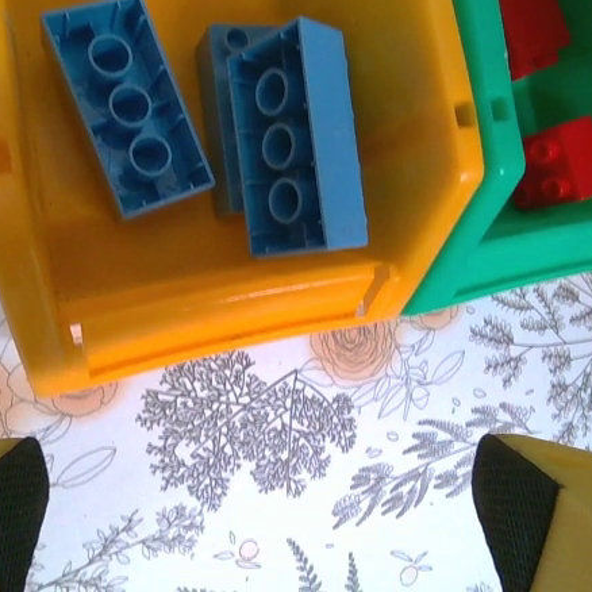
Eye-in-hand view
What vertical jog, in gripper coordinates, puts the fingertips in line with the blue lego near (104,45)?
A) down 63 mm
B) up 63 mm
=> B)
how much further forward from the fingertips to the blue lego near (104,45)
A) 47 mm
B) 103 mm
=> B)
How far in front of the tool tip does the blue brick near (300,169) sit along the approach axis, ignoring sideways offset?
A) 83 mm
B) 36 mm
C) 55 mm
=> A)
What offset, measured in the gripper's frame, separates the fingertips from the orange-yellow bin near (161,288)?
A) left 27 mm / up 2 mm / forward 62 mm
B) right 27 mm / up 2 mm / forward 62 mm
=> A)
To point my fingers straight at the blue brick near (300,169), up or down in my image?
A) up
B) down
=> A)
